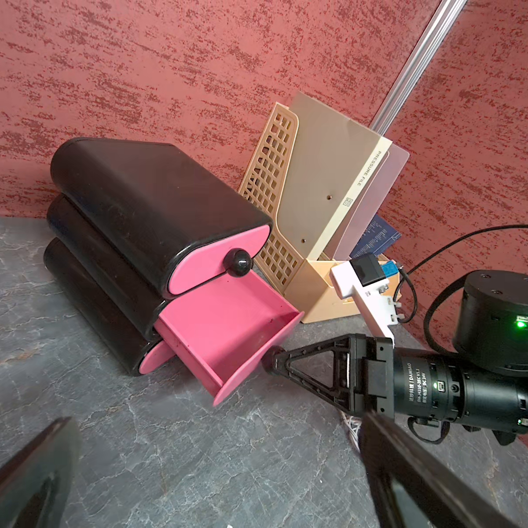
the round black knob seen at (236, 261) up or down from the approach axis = down
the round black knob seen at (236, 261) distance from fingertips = 22.5cm
